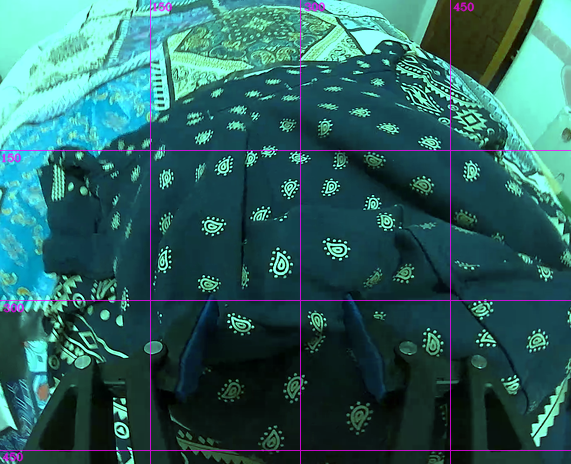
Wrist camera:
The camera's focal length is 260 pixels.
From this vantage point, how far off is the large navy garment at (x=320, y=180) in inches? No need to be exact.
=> Around 6 inches.
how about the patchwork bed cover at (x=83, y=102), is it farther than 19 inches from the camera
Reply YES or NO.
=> NO.
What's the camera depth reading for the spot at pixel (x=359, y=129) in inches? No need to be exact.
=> Around 5 inches.
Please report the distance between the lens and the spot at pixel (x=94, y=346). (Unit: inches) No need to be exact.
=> Around 6 inches.
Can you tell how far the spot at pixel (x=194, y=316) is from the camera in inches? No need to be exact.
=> Around 4 inches.
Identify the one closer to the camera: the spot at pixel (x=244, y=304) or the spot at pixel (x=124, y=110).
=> The spot at pixel (x=244, y=304).
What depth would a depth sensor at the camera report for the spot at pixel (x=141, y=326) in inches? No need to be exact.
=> Around 4 inches.
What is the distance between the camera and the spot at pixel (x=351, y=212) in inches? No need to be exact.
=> Around 5 inches.
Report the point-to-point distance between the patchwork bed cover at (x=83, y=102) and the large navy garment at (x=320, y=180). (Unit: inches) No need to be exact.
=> Around 13 inches.
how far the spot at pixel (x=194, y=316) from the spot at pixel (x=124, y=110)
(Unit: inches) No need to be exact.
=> Around 11 inches.
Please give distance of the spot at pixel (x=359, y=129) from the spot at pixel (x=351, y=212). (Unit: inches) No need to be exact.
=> Around 2 inches.
